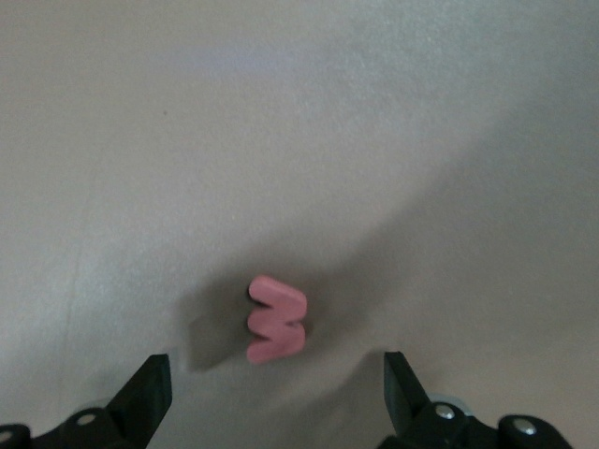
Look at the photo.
Tell me how far it is between pixel (48,277) and pixel (489,255). In inches, please. Digits only.
7.6
Guess how far the pink letter is from the lens. In inches, please. Digits only.
5.9
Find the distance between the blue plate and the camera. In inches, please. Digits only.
No blue plate in view
